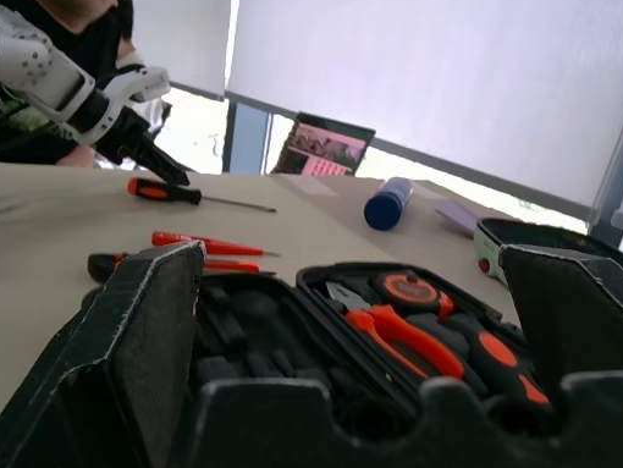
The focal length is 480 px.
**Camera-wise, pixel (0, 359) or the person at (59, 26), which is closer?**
pixel (0, 359)

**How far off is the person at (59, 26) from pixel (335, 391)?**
~89.1cm

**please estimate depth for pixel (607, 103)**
~86.3cm

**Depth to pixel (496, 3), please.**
~100.0cm

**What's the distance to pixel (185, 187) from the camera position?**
~57.5cm

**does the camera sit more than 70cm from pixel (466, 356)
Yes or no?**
no

